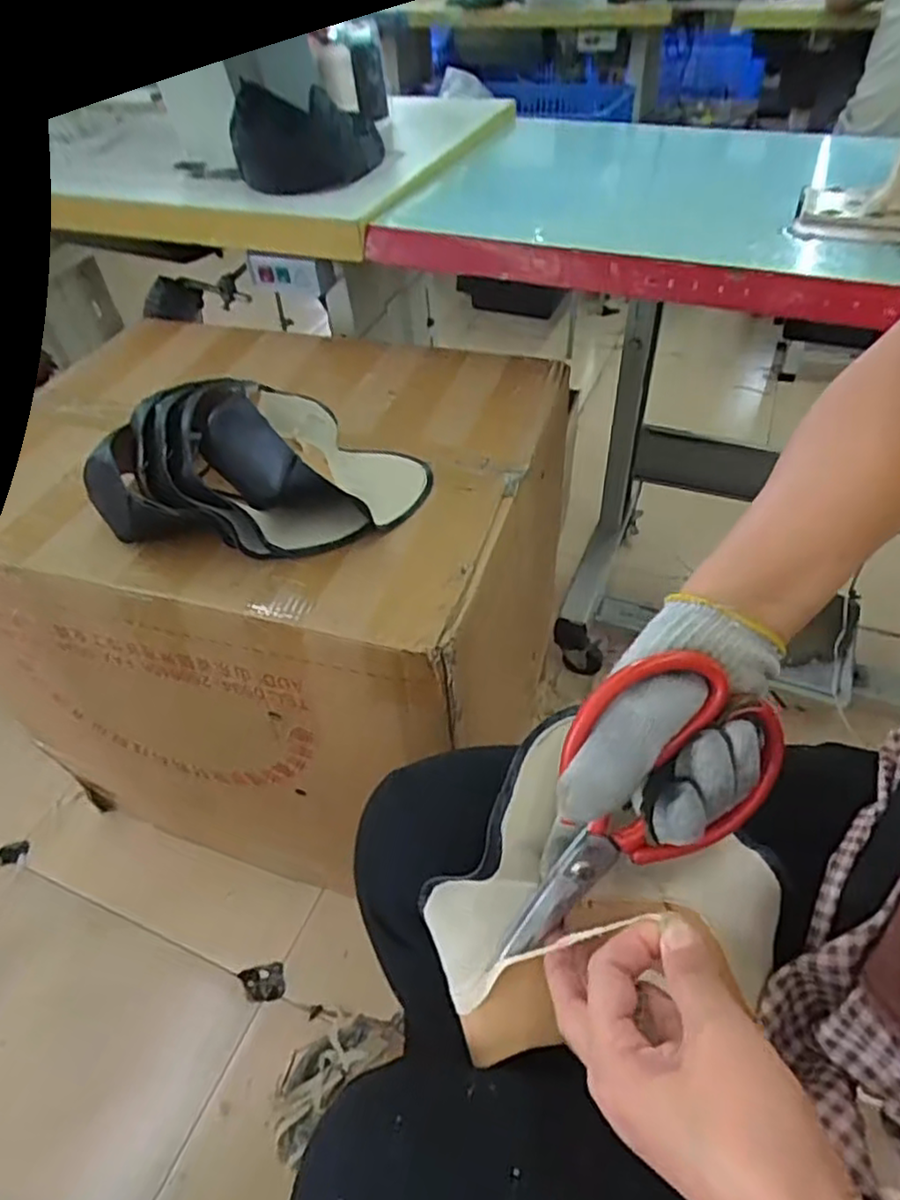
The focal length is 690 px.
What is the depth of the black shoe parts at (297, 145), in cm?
92.6
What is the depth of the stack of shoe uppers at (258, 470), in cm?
64.8
